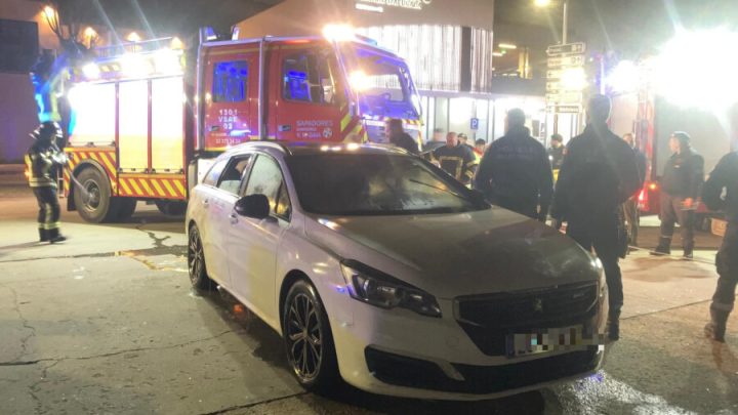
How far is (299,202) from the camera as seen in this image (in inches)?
164

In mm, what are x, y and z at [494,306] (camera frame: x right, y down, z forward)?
(645, 511, 3176)

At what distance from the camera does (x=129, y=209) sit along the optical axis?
11.2 meters

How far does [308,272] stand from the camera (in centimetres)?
367

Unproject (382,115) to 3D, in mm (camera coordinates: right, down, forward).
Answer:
(192, -1282, 8594)

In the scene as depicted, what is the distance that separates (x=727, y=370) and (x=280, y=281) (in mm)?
3133

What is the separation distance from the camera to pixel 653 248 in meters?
9.27

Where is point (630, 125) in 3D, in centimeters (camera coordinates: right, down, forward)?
(516, -161, 1218)

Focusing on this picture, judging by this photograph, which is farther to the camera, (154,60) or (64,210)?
(64,210)

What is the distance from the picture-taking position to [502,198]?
574 centimetres

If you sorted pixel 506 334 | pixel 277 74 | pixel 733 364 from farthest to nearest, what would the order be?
pixel 277 74, pixel 733 364, pixel 506 334

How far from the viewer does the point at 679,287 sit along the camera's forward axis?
6715 mm

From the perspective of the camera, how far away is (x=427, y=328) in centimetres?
311

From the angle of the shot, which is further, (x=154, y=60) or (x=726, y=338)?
(x=154, y=60)

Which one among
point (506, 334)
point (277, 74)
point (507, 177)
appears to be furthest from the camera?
point (277, 74)

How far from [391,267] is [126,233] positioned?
7701 millimetres

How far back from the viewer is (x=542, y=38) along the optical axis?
3105 cm

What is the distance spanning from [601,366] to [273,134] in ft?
19.5

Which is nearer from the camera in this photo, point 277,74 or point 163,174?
point 277,74

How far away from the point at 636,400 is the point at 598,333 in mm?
597

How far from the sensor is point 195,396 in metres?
3.75

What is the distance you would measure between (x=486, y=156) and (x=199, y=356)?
3.07m

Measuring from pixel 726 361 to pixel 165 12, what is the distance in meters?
17.2
